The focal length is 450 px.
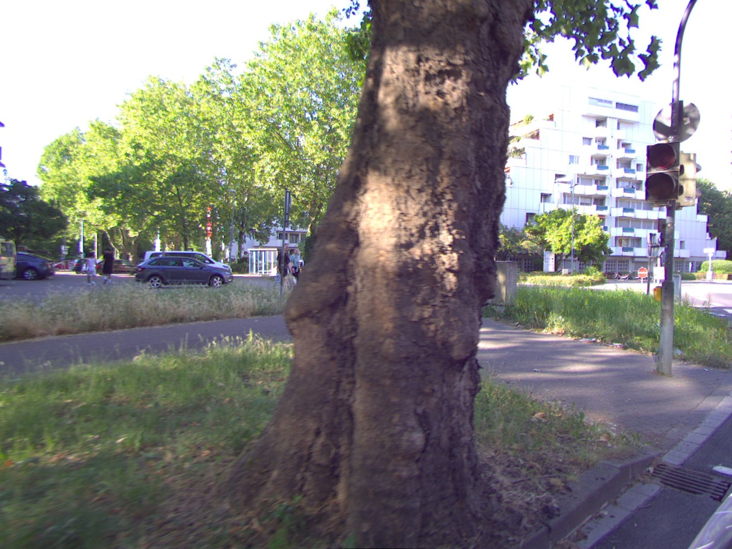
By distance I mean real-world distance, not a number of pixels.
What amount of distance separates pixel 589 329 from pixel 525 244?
44233 mm

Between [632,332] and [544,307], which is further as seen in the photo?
[544,307]

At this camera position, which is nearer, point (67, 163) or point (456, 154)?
point (456, 154)

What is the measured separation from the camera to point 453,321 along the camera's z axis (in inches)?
408

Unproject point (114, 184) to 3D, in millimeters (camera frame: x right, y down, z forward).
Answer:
(-17605, -6089, 32438)

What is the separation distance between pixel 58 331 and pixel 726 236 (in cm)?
9301

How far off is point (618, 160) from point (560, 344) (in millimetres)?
67393

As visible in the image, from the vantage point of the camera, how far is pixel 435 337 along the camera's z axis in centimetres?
837

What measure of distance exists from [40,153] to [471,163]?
278 feet

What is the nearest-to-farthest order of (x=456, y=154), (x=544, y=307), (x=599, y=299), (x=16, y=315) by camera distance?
(x=456, y=154) → (x=16, y=315) → (x=544, y=307) → (x=599, y=299)

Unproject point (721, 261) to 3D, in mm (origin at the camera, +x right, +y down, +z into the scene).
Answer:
(52418, -1886, 65144)

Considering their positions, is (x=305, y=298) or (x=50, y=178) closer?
(x=305, y=298)

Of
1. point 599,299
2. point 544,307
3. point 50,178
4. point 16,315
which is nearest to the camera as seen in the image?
point 16,315

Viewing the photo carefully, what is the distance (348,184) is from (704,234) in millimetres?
88157

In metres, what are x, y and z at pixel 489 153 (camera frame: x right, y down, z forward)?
(0.68, -0.64, 2.45)

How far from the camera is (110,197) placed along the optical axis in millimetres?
33845

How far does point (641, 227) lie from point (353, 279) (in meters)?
75.9

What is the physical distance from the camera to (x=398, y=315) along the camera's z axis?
10898mm

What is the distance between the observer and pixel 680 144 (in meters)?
5.98

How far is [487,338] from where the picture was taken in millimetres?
8470

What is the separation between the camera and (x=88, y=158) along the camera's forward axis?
54.1 meters

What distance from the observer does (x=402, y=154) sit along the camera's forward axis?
7.90 ft

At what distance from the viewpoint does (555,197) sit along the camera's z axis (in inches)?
2433
